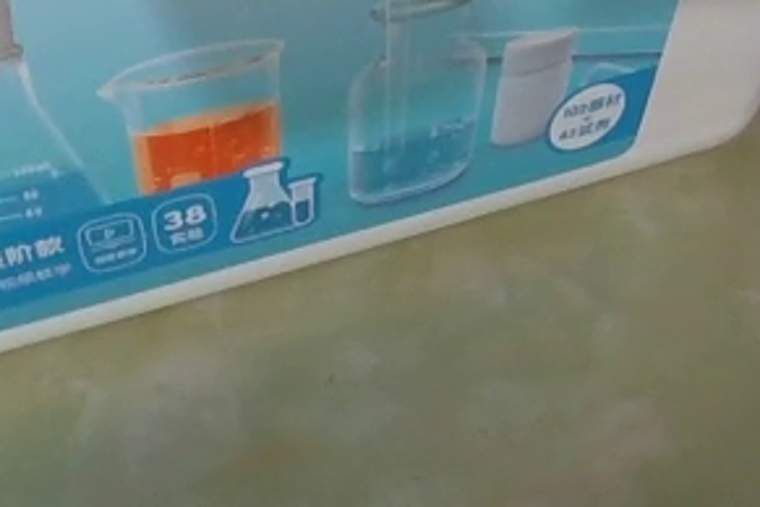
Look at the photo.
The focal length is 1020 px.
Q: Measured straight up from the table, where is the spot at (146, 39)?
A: 7.6 centimetres.
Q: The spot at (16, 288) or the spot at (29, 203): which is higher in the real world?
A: The spot at (29, 203).
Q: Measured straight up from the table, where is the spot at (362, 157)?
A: 3.7 centimetres.
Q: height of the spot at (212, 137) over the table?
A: 5.2 centimetres.
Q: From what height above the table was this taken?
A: 16.8 centimetres.
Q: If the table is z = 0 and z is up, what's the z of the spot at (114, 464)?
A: 0.0 centimetres.
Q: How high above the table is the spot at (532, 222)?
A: 0.0 centimetres.
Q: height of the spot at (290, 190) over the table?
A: 3.3 centimetres.
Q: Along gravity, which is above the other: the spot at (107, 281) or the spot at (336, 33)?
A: The spot at (336, 33).
